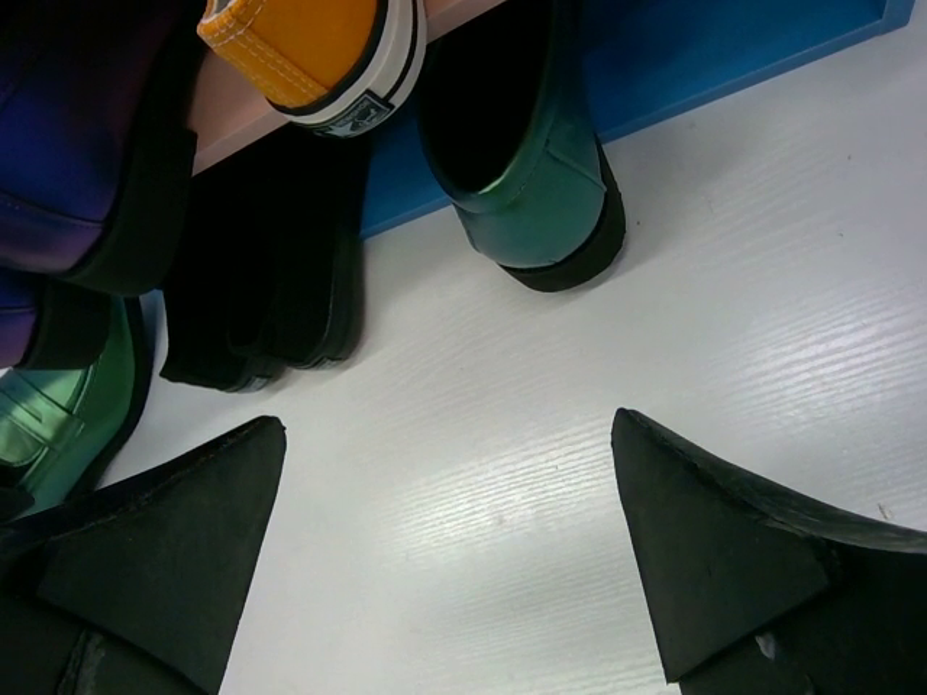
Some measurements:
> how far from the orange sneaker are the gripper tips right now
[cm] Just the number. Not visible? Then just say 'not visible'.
13.4
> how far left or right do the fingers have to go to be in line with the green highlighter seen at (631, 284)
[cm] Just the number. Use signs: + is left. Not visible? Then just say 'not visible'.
not visible
